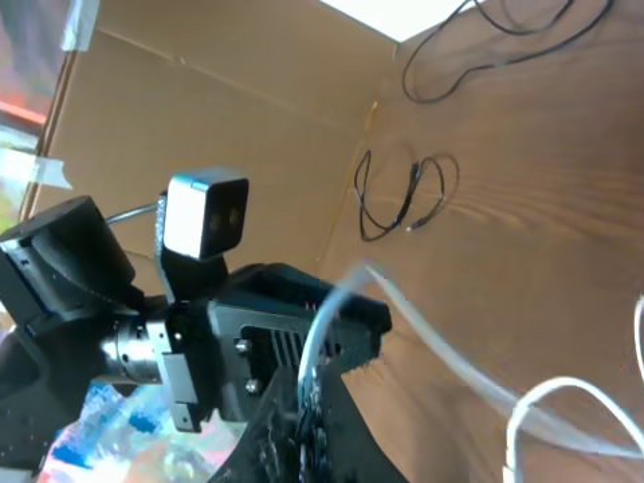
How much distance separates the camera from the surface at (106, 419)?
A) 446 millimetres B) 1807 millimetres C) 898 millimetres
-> C
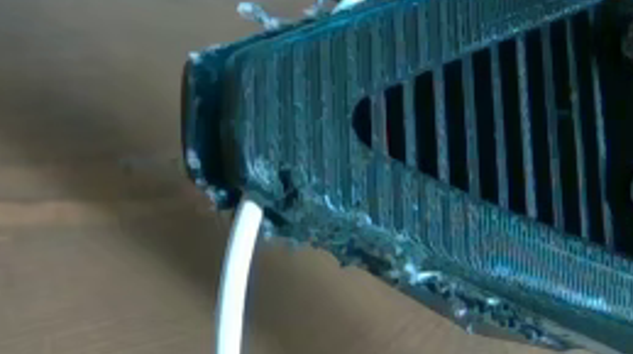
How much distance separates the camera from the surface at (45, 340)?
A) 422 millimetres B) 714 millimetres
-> A
